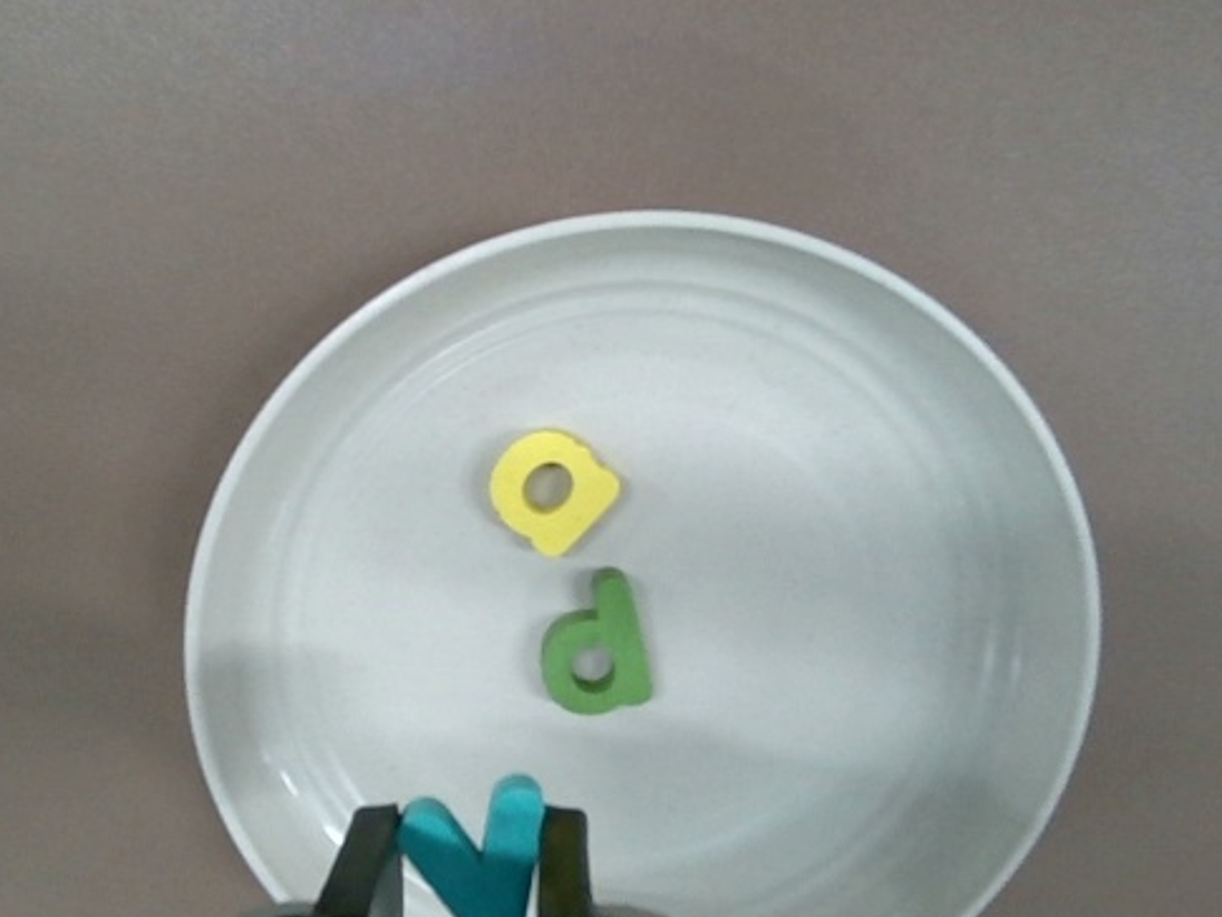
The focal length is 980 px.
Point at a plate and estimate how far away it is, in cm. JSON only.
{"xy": [847, 537], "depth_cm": 22.4}
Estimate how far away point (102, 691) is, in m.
0.240
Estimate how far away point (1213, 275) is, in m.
0.216
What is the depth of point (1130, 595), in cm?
23.5
